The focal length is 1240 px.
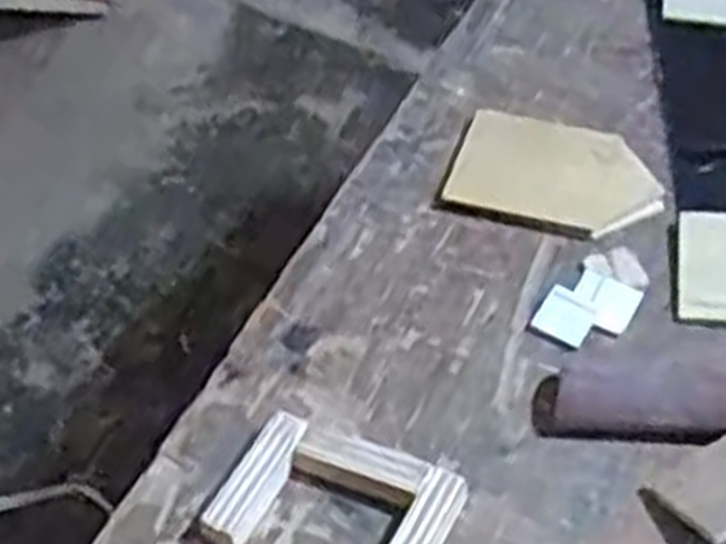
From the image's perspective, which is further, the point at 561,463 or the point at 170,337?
the point at 170,337

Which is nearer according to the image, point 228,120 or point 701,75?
point 701,75

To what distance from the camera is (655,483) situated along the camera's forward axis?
59.5 centimetres

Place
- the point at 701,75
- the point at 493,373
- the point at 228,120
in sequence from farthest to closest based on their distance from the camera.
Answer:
the point at 228,120
the point at 701,75
the point at 493,373

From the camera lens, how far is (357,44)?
2.07 m

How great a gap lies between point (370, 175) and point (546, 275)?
129 mm

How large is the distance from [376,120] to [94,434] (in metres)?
0.67

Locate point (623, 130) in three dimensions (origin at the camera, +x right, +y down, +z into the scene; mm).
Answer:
(162, -88, 756)

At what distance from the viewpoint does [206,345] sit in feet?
5.70

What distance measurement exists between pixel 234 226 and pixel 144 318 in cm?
19.3

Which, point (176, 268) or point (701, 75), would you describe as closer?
point (701, 75)

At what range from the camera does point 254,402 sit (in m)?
0.65

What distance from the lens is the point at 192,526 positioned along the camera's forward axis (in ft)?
1.96

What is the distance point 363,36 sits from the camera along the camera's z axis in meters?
2.08

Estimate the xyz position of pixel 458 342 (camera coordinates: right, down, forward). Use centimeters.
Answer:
(5.1, 3.7, 66.1)

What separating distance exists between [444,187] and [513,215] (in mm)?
48

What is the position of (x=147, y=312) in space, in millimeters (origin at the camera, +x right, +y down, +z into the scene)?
(-291, 54, 1764)

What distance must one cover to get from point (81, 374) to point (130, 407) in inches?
3.31

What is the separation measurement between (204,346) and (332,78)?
53.8cm

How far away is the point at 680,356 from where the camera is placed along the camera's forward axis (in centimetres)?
64.0

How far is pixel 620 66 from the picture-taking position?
80.6 centimetres

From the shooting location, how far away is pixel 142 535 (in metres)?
0.60

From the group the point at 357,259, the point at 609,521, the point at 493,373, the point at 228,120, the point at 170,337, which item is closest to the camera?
the point at 609,521
